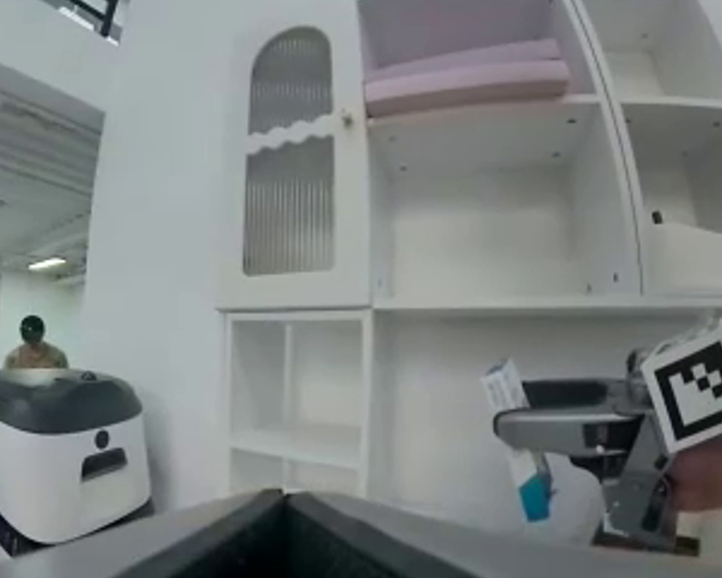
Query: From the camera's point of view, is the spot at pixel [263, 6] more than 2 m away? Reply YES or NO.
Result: NO.
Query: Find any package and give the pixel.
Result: [521, 468]
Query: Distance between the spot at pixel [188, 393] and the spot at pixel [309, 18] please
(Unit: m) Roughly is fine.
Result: About 1.10 m.
